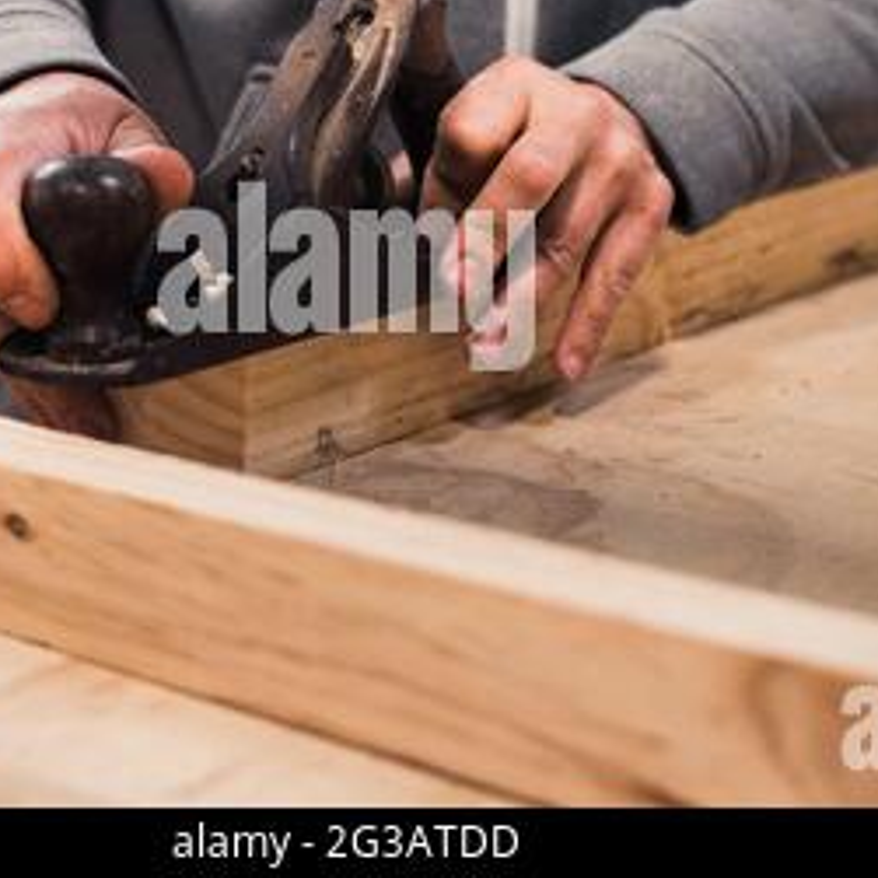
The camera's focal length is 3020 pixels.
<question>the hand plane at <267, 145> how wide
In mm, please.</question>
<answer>75</answer>
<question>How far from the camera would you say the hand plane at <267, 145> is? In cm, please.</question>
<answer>101.5</answer>
